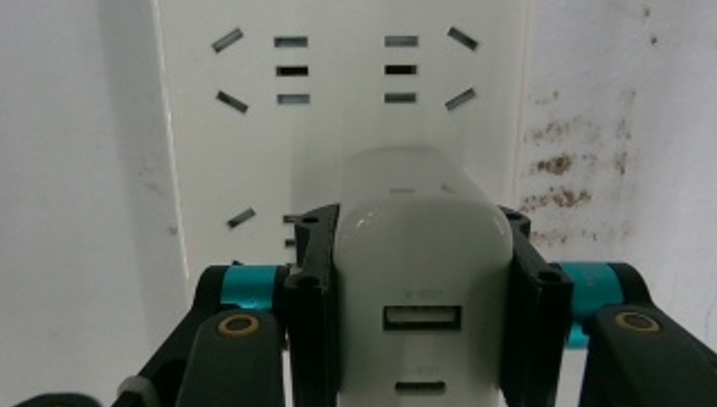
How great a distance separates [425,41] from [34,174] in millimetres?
118

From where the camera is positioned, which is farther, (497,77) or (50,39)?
(50,39)

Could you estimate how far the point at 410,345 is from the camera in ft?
0.28

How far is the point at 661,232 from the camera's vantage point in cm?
15.6

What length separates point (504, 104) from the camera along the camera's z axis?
0.12 m

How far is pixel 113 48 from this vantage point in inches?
5.30

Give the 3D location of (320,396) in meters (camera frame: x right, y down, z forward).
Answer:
(-0.006, 0.032, 0.081)

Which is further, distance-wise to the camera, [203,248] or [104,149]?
[104,149]

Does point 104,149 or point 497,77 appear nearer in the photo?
point 497,77

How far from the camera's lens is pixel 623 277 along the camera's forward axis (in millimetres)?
83

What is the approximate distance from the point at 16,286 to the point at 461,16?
0.15m

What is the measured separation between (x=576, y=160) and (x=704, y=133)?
4.0 centimetres

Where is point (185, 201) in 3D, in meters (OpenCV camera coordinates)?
(-0.042, -0.001, 0.118)

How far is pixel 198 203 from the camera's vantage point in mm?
118

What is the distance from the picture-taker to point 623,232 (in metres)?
0.16

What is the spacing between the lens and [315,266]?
0.08 metres

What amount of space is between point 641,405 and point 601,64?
0.11 metres
